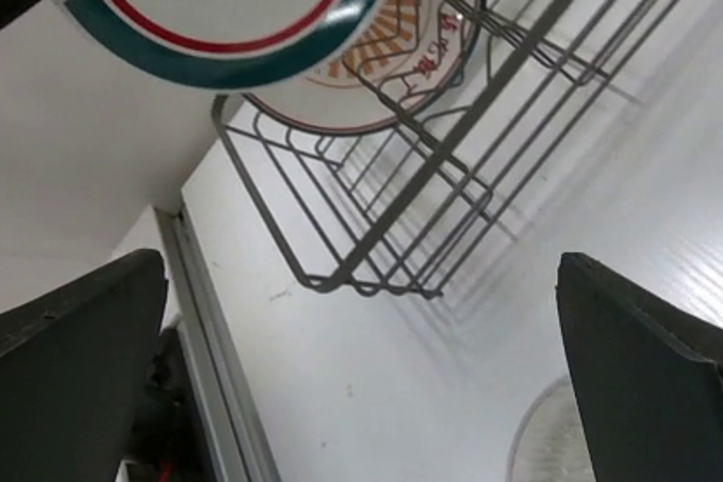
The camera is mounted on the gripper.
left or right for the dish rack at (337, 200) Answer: Left
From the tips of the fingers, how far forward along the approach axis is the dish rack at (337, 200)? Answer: 26.7 centimetres
